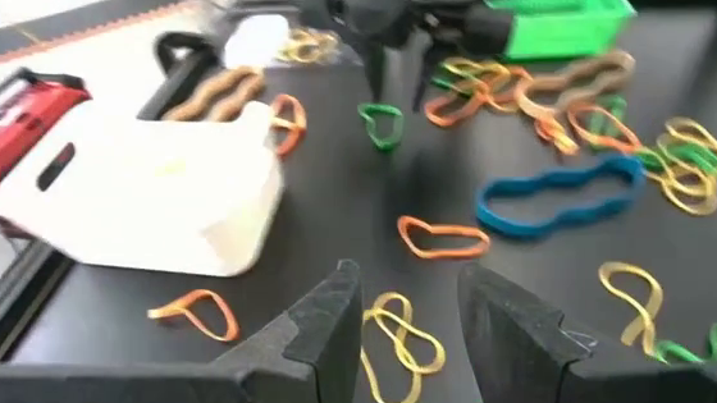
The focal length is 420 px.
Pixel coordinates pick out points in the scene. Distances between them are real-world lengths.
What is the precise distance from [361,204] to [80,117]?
10.77 inches

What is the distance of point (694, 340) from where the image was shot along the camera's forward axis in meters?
0.270

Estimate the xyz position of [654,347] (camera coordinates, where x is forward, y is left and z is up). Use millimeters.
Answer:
(270, -201, -99)

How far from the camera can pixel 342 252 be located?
0.353m

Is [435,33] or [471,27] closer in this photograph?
[471,27]

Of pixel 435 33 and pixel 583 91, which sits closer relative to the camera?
pixel 435 33

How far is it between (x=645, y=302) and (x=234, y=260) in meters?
0.312

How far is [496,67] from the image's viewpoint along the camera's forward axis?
1.597 ft

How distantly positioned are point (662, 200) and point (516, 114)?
160mm

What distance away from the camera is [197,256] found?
32.5cm

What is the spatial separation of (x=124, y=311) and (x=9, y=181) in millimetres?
139

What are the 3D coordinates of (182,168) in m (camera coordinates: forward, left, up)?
(0.428, 0.179, 0.034)

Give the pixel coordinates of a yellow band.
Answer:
(402,343)

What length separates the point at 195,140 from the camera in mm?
404

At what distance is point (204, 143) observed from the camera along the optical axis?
1.331 feet

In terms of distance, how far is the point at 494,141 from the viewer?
41.6 centimetres

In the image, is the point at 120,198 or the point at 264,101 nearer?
the point at 120,198

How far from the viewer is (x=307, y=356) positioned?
61mm
